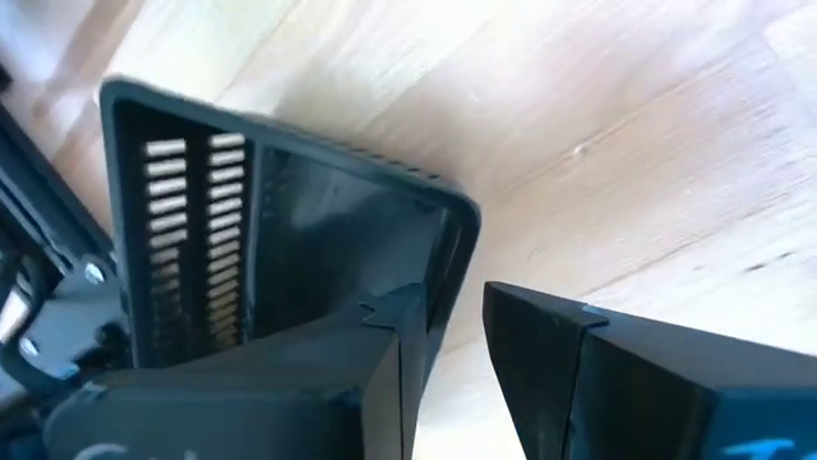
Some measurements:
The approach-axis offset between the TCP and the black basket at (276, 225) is 9.5 centimetres.
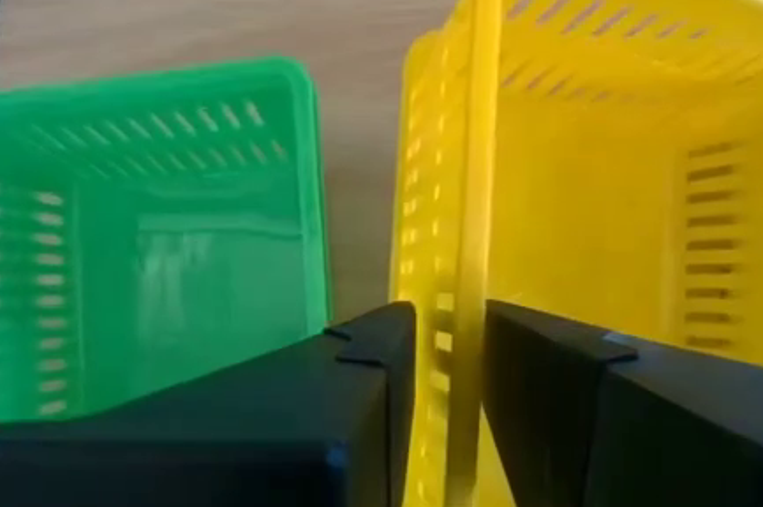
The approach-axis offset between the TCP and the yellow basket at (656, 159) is 9.4 centimetres.
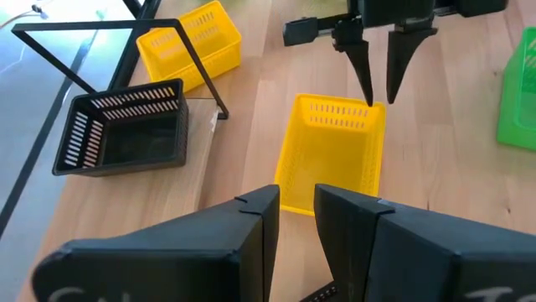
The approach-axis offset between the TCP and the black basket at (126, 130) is 30.0 centimetres.
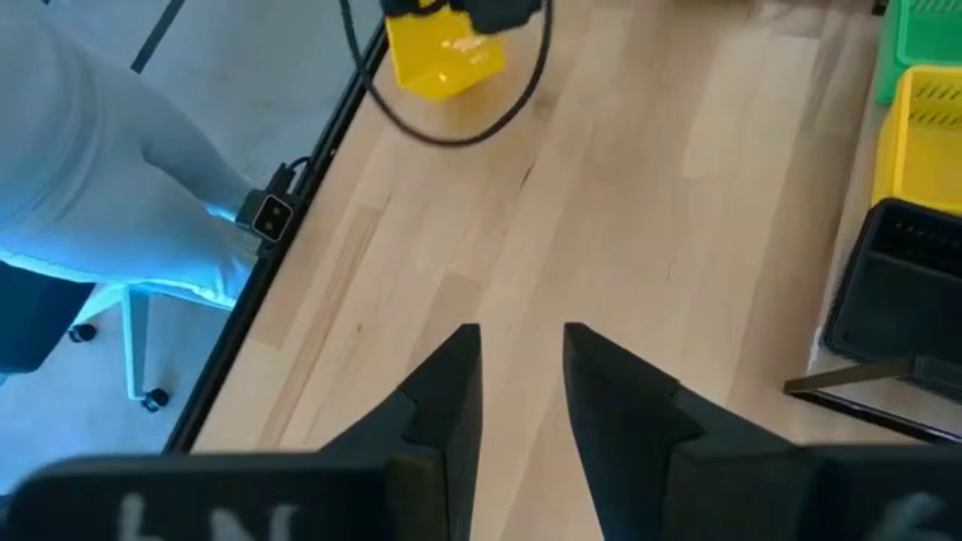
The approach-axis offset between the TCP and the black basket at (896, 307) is 23.1 centimetres.
